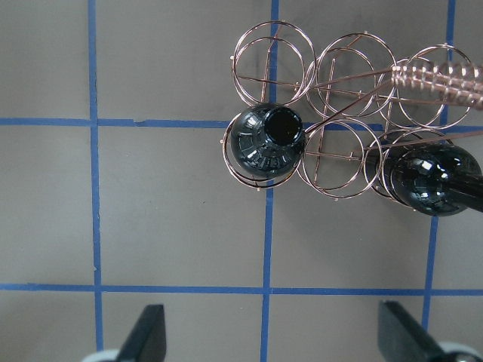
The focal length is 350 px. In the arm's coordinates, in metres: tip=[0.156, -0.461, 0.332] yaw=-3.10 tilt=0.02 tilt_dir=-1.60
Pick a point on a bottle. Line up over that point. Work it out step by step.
Bottle: pixel (267, 137)
Spot straight below the gripper: (252, 206)
Offset right in the picture ≈ 0.006 m
Offset up in the picture ≈ 0.083 m
Picture right, in the arm's axes = (cos(yaw), sin(yaw)) = (cos(-3.10), sin(-3.10)) = (-0.999, -0.042)
Picture up, in the arm's axes = (-sin(yaw), cos(yaw)) = (0.042, -0.999)
Move = offset right · picture right + offset up · picture up = 0.006 · (-0.999, -0.042) + 0.083 · (0.042, -0.999) = (-0.003, -0.083) m
New position = tip + move = (0.156, -0.461) + (-0.003, -0.083) = (0.153, -0.544) m
Length of the move = √((-0.003)² + (-0.083)²) = 0.083 m
Lined up to begin with (within 0.02 m)? 0.083 ≥ 0.02, so no
